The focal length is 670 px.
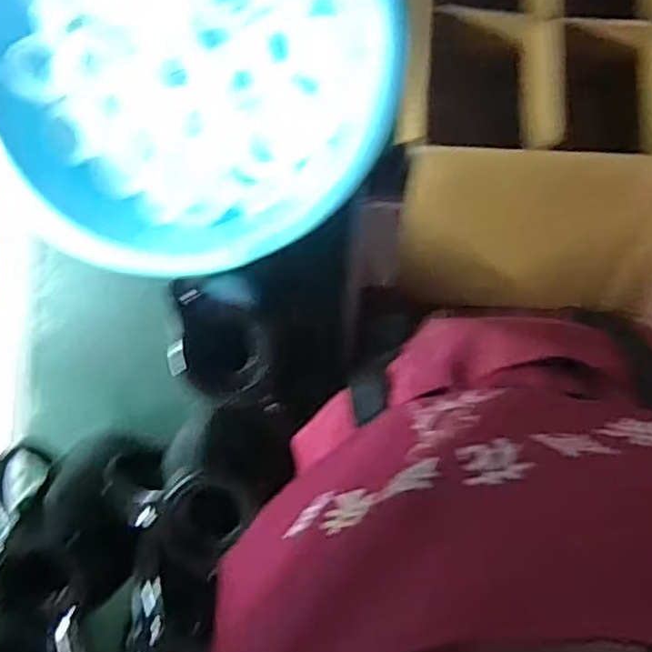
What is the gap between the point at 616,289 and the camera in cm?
69.2

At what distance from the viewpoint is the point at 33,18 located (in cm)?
55.8

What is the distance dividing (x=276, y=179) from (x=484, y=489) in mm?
443

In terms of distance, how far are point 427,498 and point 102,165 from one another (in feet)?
1.54

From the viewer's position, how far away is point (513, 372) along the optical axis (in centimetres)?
45.4

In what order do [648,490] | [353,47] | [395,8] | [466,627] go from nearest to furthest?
[466,627] < [648,490] < [395,8] < [353,47]

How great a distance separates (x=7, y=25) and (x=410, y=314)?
1.483ft

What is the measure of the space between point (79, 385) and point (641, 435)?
0.56 metres

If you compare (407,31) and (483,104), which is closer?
(407,31)

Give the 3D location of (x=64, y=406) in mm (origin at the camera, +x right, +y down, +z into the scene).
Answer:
(-279, 83, 717)

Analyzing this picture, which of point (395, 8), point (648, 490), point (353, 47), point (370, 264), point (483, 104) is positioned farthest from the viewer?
point (483, 104)

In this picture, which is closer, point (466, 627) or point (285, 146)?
point (466, 627)

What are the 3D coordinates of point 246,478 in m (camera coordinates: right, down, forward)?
(-0.062, 0.115, 0.536)

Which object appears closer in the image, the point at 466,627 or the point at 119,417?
the point at 466,627

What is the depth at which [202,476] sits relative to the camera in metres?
0.54

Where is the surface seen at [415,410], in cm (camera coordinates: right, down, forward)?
(4.8, 4.5, 38.3)

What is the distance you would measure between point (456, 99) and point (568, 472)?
63.7 cm

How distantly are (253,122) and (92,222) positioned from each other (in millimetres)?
183

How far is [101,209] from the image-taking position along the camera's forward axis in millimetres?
621

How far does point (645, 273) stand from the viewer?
677mm

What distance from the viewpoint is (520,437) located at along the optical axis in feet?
1.02

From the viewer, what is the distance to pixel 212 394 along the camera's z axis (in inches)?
20.80

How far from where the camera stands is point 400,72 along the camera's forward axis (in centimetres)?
53.7
